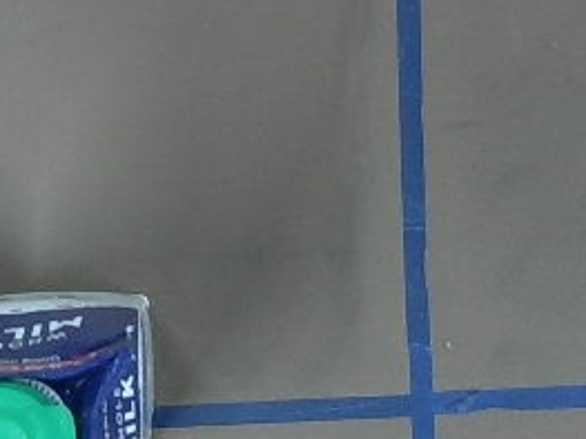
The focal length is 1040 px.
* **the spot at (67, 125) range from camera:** 444mm
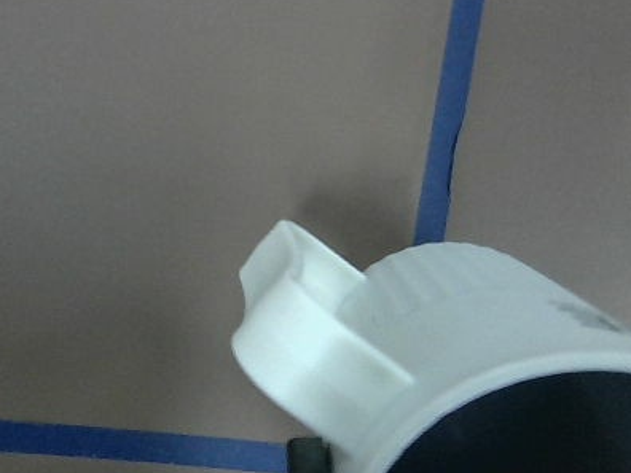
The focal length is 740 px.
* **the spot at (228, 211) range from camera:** 221mm
